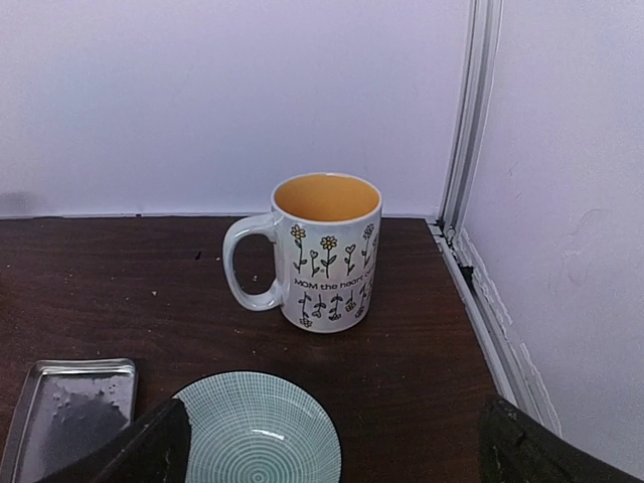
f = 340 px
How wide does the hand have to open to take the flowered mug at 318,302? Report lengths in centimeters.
11.8 cm
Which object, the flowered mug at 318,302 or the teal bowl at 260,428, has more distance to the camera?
The flowered mug sits farther back.
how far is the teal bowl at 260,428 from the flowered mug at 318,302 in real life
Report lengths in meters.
They're about 0.109 m apart.
